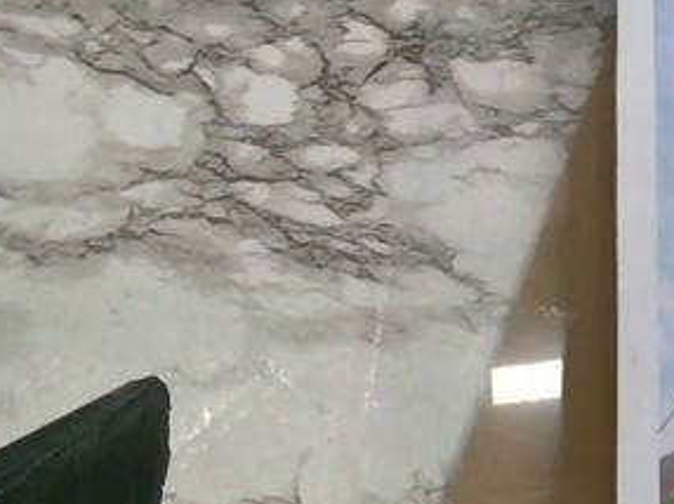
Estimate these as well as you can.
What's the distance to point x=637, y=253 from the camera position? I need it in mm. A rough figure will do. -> Its depth is about 318 mm.
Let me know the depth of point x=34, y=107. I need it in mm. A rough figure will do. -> I'd estimate 355 mm.
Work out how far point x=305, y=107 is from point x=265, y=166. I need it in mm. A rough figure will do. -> 28 mm or so.
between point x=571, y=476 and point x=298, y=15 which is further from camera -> I think point x=298, y=15.
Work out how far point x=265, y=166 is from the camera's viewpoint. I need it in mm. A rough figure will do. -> 351 mm.
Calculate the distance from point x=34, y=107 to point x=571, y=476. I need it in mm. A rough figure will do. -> Straight line: 235 mm.
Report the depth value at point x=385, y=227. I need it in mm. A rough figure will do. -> Looks like 345 mm.
